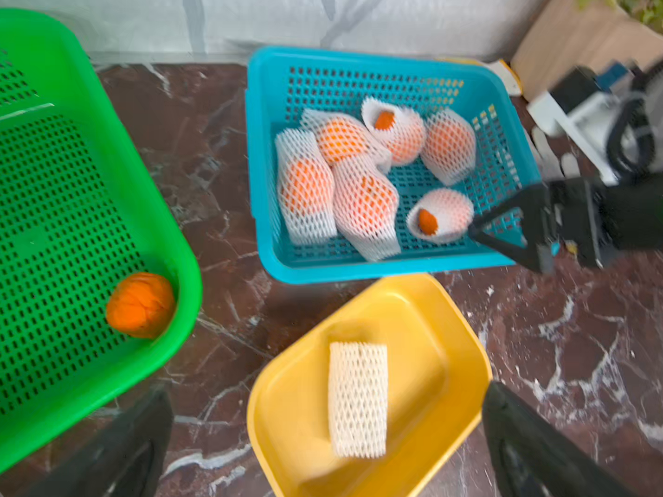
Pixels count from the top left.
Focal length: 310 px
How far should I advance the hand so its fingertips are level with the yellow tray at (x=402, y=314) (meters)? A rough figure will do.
0.25 meters

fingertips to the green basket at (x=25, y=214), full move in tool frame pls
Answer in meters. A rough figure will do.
0.33 meters left, 0.06 meters down and 0.24 meters forward

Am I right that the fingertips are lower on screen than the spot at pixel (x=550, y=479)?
No

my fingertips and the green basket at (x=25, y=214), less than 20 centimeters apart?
No

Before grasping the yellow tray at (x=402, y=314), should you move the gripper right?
Yes

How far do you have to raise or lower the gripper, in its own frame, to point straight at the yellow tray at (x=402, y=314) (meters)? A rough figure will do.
0.19 meters down

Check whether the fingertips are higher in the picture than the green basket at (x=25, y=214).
No

